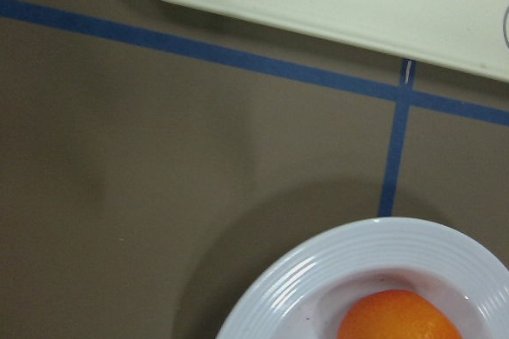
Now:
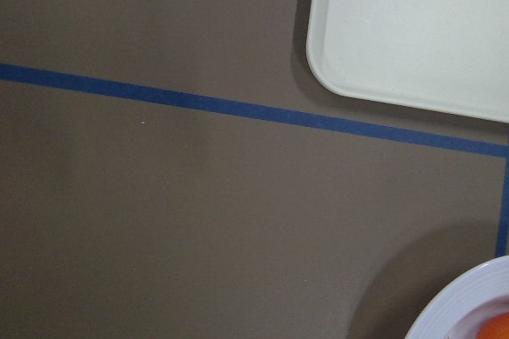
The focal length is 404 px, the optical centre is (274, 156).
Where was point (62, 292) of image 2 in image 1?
out of view
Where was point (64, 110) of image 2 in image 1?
out of view
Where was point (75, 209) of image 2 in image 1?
out of view
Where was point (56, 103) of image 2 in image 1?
out of view
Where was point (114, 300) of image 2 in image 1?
out of view
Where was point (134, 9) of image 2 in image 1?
out of view
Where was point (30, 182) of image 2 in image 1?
out of view
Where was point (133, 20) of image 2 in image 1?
out of view
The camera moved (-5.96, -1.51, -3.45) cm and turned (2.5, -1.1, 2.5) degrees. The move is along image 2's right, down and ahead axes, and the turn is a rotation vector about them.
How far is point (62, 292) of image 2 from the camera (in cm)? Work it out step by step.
Same point in image 1: out of view, so can't triangulate
Depth ≈ 25.9 cm
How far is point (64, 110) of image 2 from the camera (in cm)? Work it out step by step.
Same point in image 1: out of view, so can't triangulate
Depth ≈ 25.8 cm
